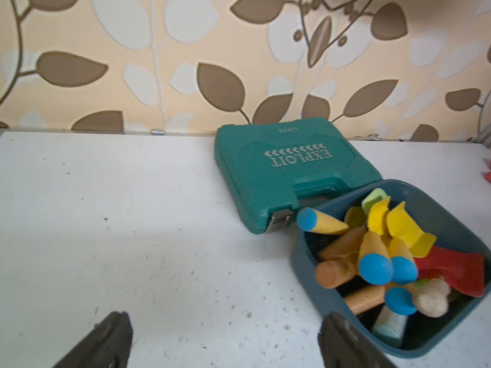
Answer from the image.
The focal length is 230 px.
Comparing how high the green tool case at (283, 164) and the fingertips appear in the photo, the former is higher.
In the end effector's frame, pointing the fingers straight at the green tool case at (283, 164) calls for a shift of 9.1 centimetres right and 4.2 centimetres down.
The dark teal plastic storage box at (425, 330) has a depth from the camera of 24.0 centimetres.
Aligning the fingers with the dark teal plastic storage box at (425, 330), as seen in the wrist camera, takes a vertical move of 14.0 centimetres down.
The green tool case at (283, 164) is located 30.3 centimetres from the end effector's fingertips.
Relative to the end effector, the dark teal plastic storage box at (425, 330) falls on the right.
